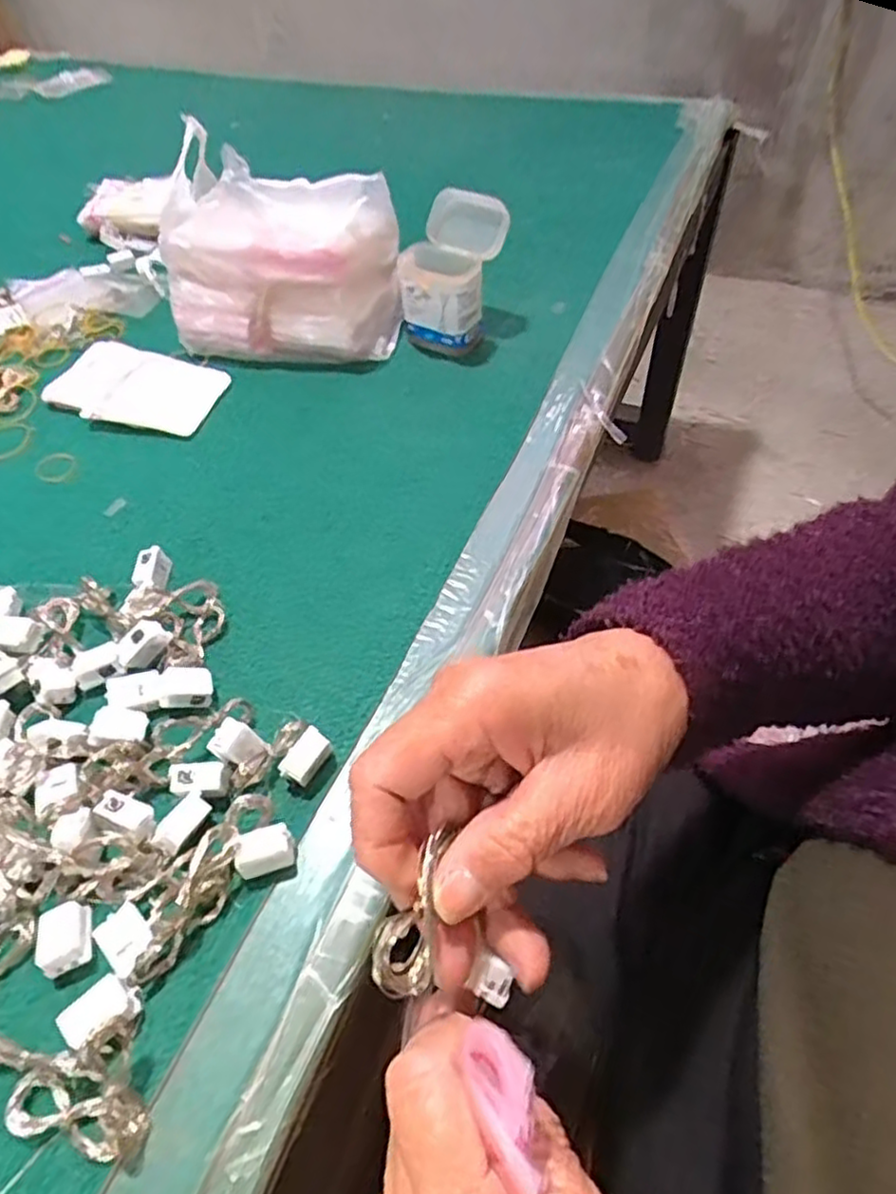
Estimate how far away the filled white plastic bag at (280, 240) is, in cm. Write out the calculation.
Endpoints: (193, 117), (193, 355)
Actual size ≈ 19.7 cm
Size in pixels = 355 − 117 = 238 px
Focal length ≈ 700 px
Distance = focal length × actual size / size in pixels = 700 × 19.7 / 238 = 57.9 cm
